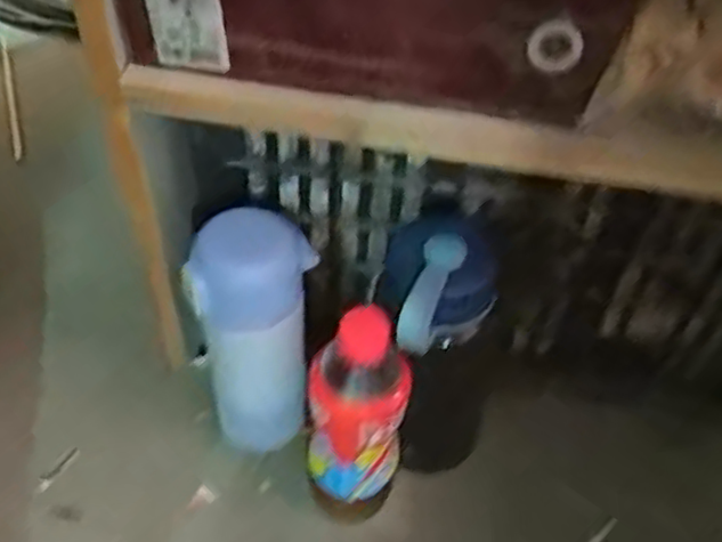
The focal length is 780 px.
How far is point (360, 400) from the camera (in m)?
0.478
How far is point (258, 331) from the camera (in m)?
0.532
